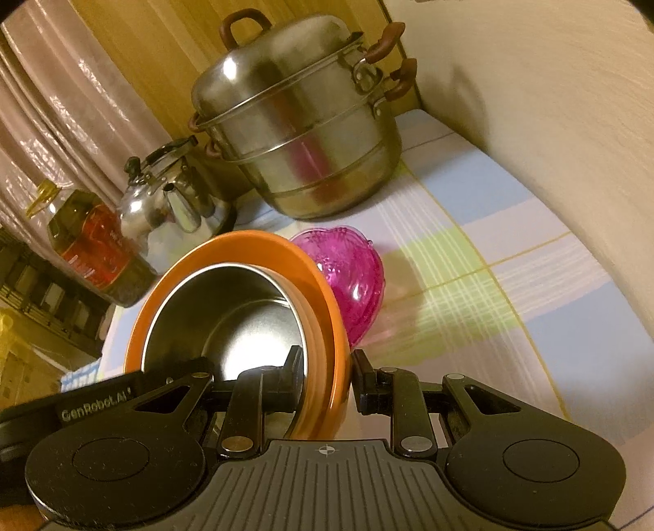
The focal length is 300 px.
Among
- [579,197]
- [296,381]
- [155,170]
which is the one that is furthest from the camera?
[155,170]

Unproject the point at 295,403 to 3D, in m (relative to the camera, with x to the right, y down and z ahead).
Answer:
(-0.009, 0.039, 0.092)

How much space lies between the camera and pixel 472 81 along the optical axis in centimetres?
33.0

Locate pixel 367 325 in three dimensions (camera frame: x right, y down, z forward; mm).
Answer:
(39, 40, 269)

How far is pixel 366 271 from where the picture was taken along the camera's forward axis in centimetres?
30.4

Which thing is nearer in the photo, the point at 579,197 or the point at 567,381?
the point at 567,381

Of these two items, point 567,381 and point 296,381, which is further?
point 567,381

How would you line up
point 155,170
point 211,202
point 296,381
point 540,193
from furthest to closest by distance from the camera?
point 211,202, point 155,170, point 540,193, point 296,381

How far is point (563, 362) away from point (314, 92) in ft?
1.258

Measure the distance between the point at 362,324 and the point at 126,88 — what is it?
161.1cm

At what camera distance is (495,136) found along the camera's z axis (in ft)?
1.180

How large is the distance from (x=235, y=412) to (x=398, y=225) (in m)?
0.362

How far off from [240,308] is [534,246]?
0.306m

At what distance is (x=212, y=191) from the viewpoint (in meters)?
0.556

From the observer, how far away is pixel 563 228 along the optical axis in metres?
0.268

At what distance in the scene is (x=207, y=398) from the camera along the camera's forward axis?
8.1 centimetres

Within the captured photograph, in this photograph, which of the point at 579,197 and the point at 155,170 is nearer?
the point at 579,197

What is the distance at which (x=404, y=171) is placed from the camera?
0.459m

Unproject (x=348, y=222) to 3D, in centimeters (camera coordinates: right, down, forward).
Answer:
(3.6, -8.6, 44.3)

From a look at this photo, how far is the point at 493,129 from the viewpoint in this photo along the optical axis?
1.157 feet

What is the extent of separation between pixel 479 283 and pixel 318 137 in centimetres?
25.6

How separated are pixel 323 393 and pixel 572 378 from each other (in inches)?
9.21

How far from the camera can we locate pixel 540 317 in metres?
0.234
